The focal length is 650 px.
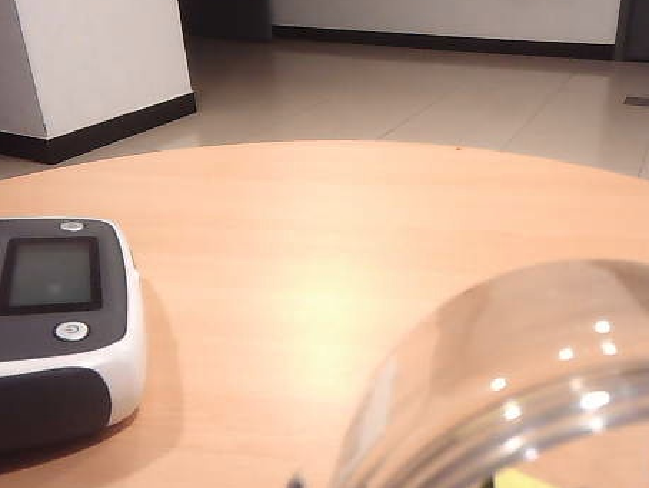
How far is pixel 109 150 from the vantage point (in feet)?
10.63

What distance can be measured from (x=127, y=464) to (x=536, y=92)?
4012mm

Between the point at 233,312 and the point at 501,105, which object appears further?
the point at 501,105

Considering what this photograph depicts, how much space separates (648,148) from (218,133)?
211.4 centimetres

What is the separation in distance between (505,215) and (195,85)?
4.23 m

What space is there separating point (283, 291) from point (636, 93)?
398.4cm

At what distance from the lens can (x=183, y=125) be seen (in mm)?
3593

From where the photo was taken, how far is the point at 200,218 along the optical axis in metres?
0.52

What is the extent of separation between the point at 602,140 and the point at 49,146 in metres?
2.57

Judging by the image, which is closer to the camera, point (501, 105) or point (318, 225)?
point (318, 225)

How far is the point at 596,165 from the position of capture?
2742mm

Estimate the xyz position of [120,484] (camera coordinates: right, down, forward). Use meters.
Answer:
(-0.082, 0.097, 0.272)

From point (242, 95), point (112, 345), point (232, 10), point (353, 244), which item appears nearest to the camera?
point (112, 345)

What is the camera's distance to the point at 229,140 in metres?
3.32

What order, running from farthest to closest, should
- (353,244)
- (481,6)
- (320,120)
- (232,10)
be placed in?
1. (232,10)
2. (481,6)
3. (320,120)
4. (353,244)

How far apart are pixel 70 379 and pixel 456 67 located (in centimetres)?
465.2

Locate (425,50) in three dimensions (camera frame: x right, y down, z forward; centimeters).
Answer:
(81.2, -155.6, 518.4)

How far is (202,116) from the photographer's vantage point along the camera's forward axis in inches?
146.99

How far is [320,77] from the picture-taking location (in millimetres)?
4518

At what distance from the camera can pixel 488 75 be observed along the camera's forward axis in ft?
14.25

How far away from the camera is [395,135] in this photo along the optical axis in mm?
3287

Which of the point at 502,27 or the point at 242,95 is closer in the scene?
the point at 242,95

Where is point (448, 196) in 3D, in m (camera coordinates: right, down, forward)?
(0.102, -0.039, 0.529)
